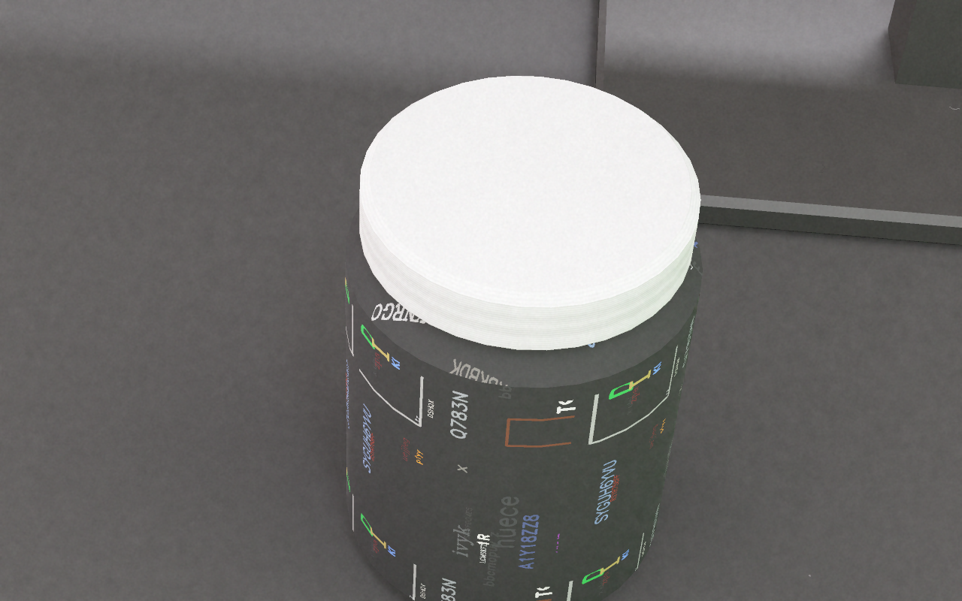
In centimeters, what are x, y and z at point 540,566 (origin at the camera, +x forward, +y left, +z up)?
(37.8, -1.2, -5.4)

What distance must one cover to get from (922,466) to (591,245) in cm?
13.8

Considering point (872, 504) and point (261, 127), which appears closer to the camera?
point (872, 504)

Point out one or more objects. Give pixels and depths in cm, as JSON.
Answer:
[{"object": "jar", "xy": [516, 339], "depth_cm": 33.3}]

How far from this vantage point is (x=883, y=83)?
51.8 centimetres

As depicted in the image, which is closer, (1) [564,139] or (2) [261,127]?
(1) [564,139]

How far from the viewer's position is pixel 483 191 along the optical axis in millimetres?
344

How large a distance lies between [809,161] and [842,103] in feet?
0.089

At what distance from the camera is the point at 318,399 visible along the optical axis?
440 millimetres

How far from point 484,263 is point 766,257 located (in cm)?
16.7

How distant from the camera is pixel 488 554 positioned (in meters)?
0.374

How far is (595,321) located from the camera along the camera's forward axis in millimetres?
333

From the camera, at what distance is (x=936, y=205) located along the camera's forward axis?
48.3 cm

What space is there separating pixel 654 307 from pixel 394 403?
0.175 feet

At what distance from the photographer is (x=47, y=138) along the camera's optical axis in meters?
0.500

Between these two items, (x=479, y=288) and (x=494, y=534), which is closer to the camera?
(x=479, y=288)

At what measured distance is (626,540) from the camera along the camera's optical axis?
15.24 inches

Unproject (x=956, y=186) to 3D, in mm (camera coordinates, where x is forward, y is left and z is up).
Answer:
(489, -124, 30)
